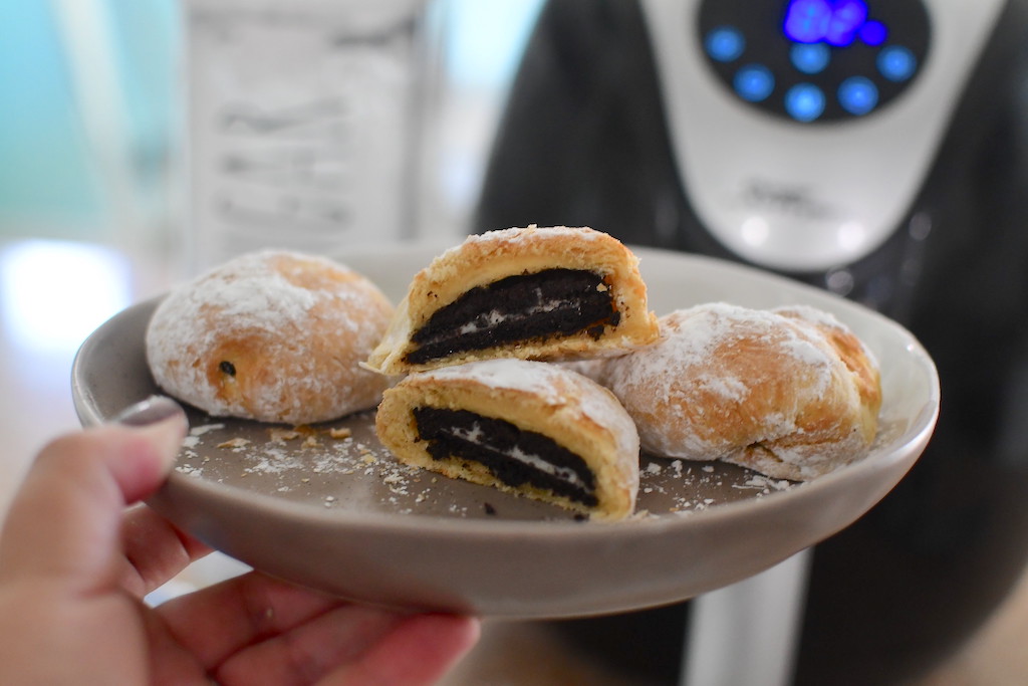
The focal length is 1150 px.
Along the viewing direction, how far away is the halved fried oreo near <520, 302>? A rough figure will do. Maybe 10 inches.
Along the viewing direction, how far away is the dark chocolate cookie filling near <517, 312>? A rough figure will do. Maybe 10 inches.
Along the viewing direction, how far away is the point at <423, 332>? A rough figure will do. Maybe 10 inches.
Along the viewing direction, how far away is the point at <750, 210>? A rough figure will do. Maybe 13 inches.
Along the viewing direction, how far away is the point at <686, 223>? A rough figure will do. Maybe 13 inches.
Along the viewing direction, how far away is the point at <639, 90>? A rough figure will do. Maybe 13 inches.
